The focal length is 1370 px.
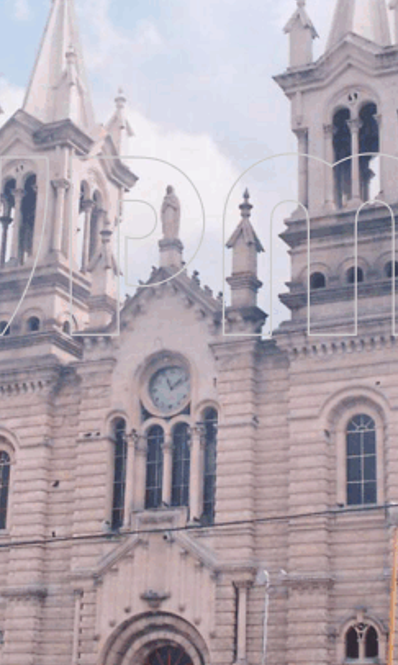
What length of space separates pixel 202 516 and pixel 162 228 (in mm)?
7929

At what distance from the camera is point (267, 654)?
33.4 meters

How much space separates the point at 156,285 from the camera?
3736 centimetres

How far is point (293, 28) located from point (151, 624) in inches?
672

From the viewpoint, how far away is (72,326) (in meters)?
39.9

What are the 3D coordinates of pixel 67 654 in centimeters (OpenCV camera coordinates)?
(-346, 849, 3617)

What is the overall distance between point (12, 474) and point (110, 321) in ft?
16.6

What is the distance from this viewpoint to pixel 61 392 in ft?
127

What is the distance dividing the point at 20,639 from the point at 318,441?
9.78 m

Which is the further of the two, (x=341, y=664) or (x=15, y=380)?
(x=15, y=380)

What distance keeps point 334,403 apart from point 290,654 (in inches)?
244

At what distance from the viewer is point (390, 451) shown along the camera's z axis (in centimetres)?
3331

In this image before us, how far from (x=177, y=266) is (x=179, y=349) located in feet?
7.88

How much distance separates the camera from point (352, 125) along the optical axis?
3743 centimetres

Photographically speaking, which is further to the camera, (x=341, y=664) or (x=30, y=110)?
(x=30, y=110)

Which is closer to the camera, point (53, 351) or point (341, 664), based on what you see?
point (341, 664)

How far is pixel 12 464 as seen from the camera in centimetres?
3843

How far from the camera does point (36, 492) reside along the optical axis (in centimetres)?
3764

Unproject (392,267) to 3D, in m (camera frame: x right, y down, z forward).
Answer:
(4.89, -1.64, 34.83)

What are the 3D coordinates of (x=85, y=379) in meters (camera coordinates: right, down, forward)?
(-3.13, 1.29, 37.96)

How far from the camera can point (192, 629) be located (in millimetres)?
34628
